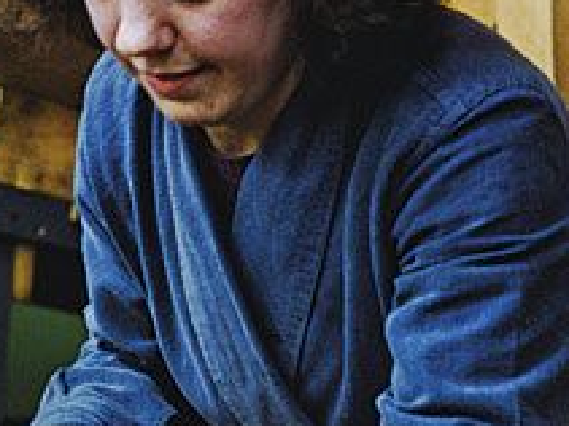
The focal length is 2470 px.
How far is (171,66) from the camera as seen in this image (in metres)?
1.78

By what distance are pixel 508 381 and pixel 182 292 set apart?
40 centimetres

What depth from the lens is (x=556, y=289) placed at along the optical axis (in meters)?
1.76

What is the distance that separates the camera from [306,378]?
195cm

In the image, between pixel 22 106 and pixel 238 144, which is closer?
pixel 238 144

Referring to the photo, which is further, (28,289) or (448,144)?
(28,289)

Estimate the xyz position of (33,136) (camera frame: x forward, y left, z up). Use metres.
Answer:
(3.90, 0.40, 0.12)

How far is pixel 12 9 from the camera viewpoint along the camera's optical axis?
6.82ft

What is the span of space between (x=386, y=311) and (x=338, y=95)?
6.7 inches

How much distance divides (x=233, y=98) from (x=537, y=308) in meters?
0.27

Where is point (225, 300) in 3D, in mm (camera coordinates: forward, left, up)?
(1950, 47, -69)

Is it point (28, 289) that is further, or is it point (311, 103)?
point (28, 289)

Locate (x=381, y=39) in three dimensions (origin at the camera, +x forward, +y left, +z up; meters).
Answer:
(1.89, -0.07, 0.13)

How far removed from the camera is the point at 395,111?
6.05 feet

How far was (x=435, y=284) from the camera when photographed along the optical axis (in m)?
1.75

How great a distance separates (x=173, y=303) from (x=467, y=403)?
413 mm

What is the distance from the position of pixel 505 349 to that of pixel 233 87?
0.28m

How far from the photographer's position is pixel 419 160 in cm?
181

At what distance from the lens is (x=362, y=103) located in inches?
74.6

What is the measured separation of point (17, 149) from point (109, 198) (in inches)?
71.9

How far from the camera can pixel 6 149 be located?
3.88m
